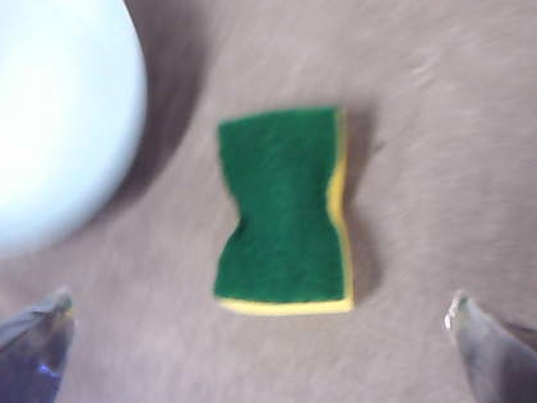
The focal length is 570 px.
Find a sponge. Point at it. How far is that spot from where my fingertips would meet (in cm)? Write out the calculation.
Where the fingertips would meet: at (266, 308), depth ≈ 13.4 cm
Sponge: at (285, 211), depth ≈ 28.1 cm
Ahead = object depth - fingertip depth = 28.1 - 13.4 = 14.7 cm
Right of the fingertips ≈ 0.9 cm
Down from the fingertips ≈ -1.9 cm
Distance = √(ahead² + right² + down²) = √(14.7² + 0.9² + (-1.9)²) = 14.8 cm
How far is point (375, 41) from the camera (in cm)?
32.6
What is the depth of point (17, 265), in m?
0.369
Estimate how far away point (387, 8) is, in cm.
32.9
